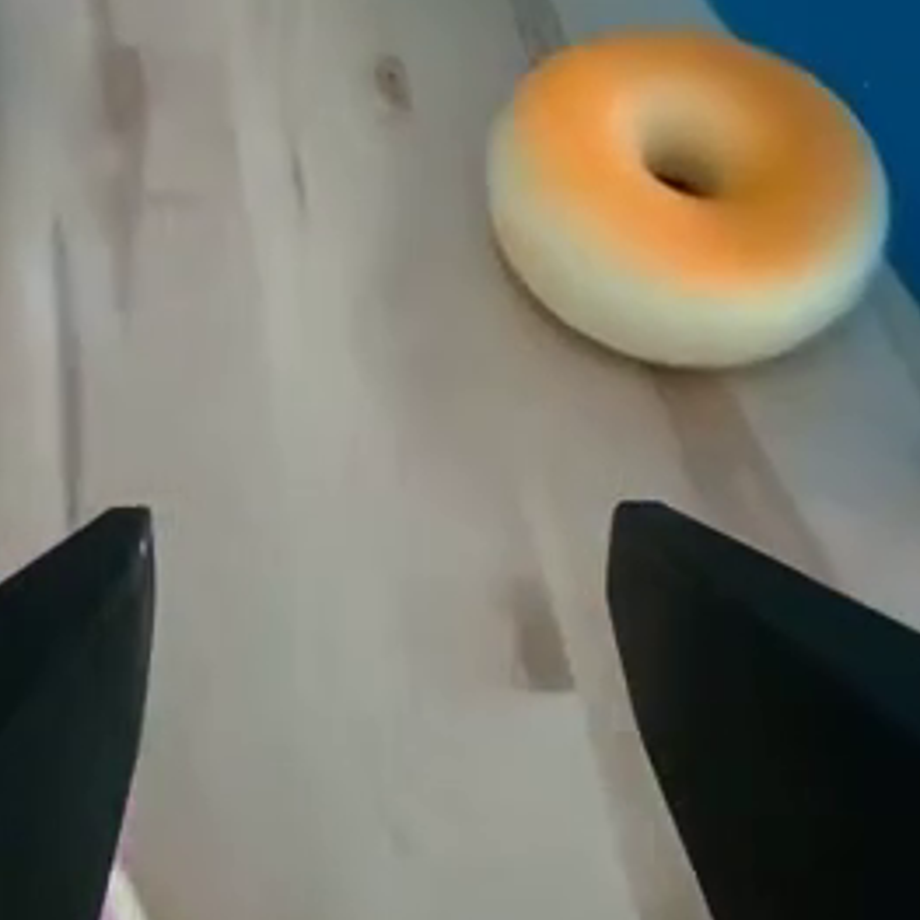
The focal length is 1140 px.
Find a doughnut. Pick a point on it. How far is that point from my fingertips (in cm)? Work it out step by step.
Where the fingertips would meet: at (409, 566), depth ≈ 10.9 cm
Doughnut: at (690, 187), depth ≈ 24.2 cm
Forward = object depth − fingertip depth = 24.2 − 10.9 = 13.3 cm
Right of the fingertips ≈ 7.3 cm
Down from the fingertips ≈ -5.8 cm
Distance = √(forward² + right² + down²) = √(13.3² + 7.3² + (-5.8)²) = 16.2 cm
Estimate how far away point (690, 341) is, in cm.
22.5
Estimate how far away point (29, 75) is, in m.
0.28
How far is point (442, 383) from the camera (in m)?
0.24
